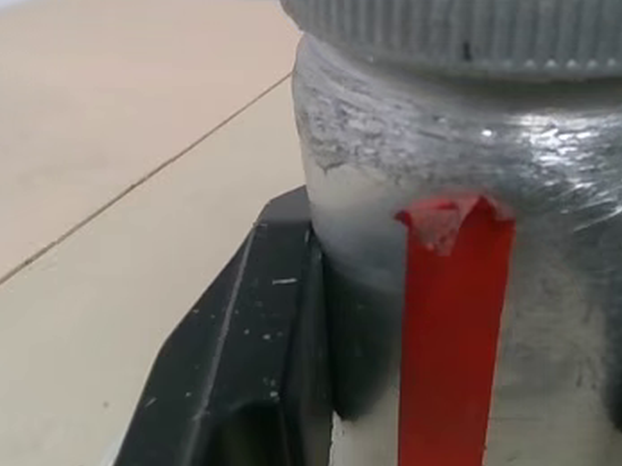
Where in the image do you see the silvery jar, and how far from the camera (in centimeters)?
[545,264], 6.0 centimeters

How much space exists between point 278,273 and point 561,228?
0.092 ft

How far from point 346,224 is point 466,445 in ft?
0.084

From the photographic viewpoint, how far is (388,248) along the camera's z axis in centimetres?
6.5

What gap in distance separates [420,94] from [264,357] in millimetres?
26

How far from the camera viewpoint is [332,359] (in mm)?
81

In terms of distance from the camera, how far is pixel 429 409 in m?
0.070

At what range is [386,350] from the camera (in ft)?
0.239

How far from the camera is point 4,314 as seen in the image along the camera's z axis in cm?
28.6

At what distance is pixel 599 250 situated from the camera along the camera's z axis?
0.197 ft

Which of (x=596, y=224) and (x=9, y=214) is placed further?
(x=9, y=214)

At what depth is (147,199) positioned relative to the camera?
35.3 cm

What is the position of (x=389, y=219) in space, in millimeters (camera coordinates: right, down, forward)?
(7, -1, 63)

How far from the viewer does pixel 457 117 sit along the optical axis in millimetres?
56

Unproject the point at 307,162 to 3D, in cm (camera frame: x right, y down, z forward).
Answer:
(0.0, -0.7, 7.1)

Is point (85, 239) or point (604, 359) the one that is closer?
point (604, 359)

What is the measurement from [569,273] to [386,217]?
0.017m
